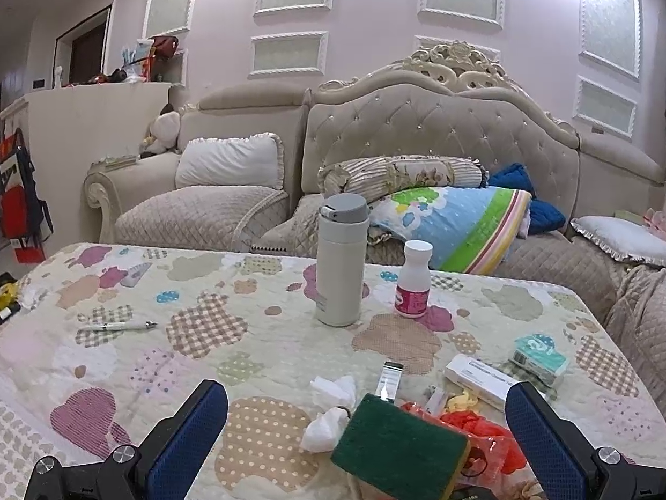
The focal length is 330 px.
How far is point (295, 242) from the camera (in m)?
1.11
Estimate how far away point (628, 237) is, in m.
1.17
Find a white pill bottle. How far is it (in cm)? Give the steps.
Location: (415, 280)
Edge pixels: (409, 318), (419, 240)
Apparent size = √((419 − 409)² + (318 − 240)²) = 79 px
Real size ≈ 11.2 cm
Depth = focal length × real size / apparent size = 330 × 11.2 / 79 = 46.8 cm
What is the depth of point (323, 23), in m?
1.40
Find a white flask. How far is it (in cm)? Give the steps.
Location: (338, 261)
Edge pixels: (338, 326), (345, 193)
Apparent size = √((345 − 338)² + (326 − 193)²) = 133 px
Real size ≈ 17.5 cm
Depth = focal length × real size / apparent size = 330 × 17.5 / 133 = 43.4 cm
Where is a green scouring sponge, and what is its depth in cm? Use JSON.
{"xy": [399, 451], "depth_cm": 22.9}
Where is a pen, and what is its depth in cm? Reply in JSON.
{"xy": [117, 326], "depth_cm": 37.8}
